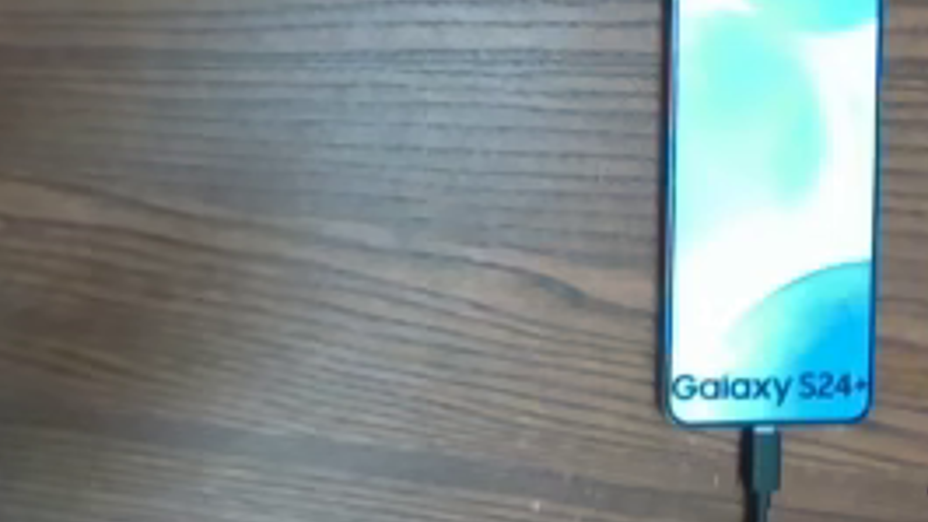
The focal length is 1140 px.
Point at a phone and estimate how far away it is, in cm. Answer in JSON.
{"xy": [772, 22], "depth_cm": 38.6}
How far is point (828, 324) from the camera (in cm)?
39.1
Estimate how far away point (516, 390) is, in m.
0.389
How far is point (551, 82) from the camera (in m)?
0.387
